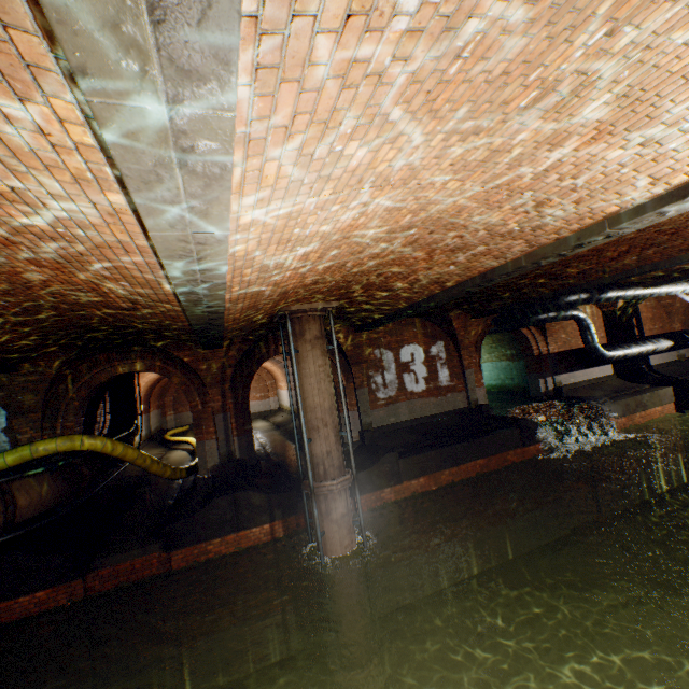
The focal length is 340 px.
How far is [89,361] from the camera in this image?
1039cm

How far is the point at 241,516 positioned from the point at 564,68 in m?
10.3

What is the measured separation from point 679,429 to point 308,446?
1794cm

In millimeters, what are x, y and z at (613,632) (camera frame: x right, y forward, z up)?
(7401, 9492, -7935)

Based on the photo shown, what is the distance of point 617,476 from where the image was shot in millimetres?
14117

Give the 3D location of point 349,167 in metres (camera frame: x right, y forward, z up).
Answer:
(0.04, 2.68, 1.38)

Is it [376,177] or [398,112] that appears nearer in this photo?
[398,112]

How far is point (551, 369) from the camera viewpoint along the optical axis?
16.4 m

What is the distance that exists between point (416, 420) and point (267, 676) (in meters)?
8.80

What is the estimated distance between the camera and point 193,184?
1.99m

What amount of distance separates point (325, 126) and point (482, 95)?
110cm

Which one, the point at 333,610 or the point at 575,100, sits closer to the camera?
the point at 575,100

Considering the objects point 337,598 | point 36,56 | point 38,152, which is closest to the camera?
point 36,56

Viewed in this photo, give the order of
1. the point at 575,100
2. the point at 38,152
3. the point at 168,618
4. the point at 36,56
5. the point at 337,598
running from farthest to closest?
the point at 168,618 → the point at 337,598 → the point at 575,100 → the point at 38,152 → the point at 36,56

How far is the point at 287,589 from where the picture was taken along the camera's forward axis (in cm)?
942

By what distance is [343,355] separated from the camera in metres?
12.9

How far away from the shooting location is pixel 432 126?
8.13ft

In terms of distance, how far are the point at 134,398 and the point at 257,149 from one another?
50.2 ft

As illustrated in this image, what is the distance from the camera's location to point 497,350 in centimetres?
1928

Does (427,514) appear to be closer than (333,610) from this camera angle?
No

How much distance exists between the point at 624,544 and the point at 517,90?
1638 centimetres

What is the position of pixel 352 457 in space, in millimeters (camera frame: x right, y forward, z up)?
(195, 8320, -2717)

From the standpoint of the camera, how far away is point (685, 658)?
8.47 metres
